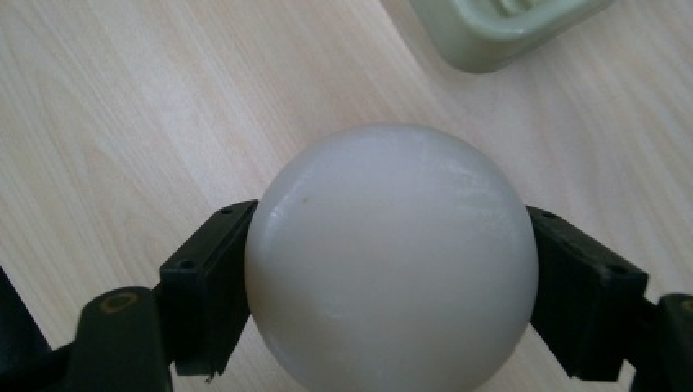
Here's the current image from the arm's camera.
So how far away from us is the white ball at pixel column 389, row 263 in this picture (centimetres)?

7.1 cm

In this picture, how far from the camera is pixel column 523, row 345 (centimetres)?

15.8 cm

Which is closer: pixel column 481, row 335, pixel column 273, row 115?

pixel column 481, row 335

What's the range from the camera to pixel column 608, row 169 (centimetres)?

15.1 cm

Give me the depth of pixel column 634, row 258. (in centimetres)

15.3 cm

